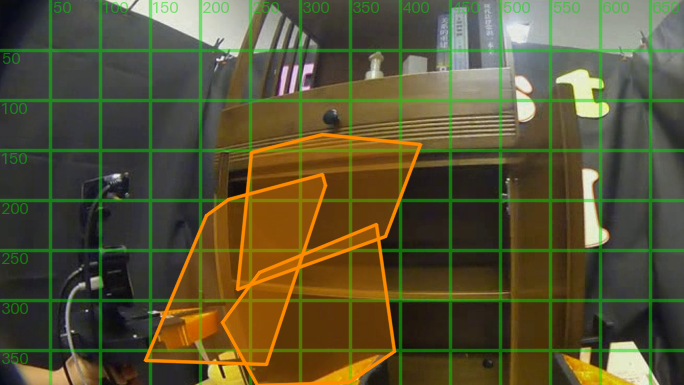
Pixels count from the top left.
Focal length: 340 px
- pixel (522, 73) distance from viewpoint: 1167 millimeters.
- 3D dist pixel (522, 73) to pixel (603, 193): 661 millimeters.
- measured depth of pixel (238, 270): 679 millimeters.
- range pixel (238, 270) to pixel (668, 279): 1209 millimeters.
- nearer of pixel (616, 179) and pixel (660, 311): Pixel (660, 311).
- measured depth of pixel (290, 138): 584 millimeters.
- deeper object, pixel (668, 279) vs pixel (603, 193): Pixel (603, 193).
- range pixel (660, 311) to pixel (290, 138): 1209 millimeters.
